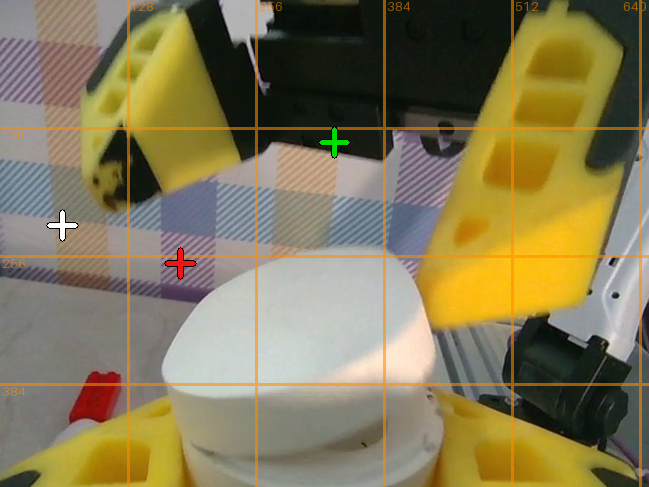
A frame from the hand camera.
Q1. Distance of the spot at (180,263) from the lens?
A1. roughly 0.750 m

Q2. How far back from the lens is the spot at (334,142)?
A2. roughly 0.176 m

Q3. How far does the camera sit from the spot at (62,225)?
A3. roughly 0.740 m

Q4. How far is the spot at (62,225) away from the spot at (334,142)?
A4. roughly 0.706 m

